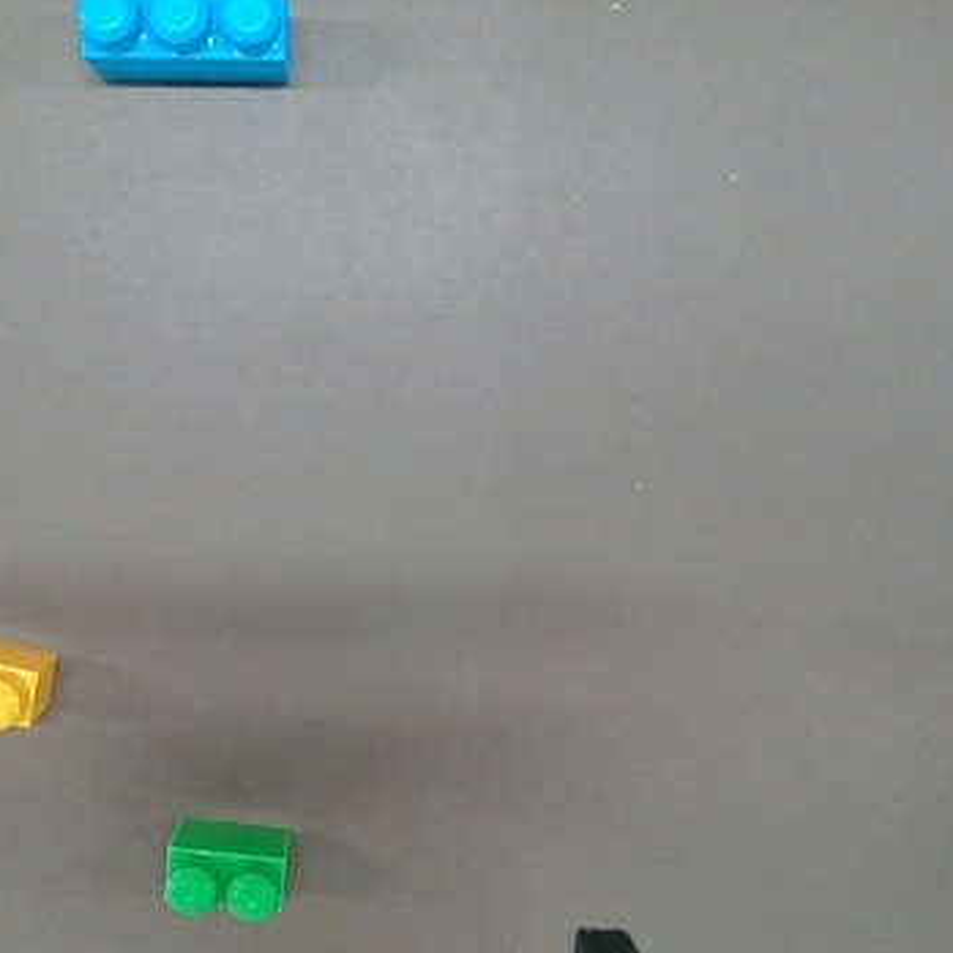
Input: Rejecting the object shown lower in the frame, which of the blue three-stud brick seen at (146, 34) or the green two-stud brick seen at (230, 866) would be chosen?
A: the green two-stud brick B: the blue three-stud brick
Output: B
Input: To slide the green two-stud brick seen at (230, 866) to the nearest side edge of the photo, which way should it move, right or left?
A: left B: right
Output: A
Input: Is the claim 'the green two-stud brick seen at (230, 866) is not on the right side of the photo' correct?
A: yes B: no
Output: A
Input: If this photo were rotated 180 degrees, which would then sit nearer the top edge, the green two-stud brick seen at (230, 866) or the blue three-stud brick seen at (146, 34)?
A: the blue three-stud brick B: the green two-stud brick
Output: B
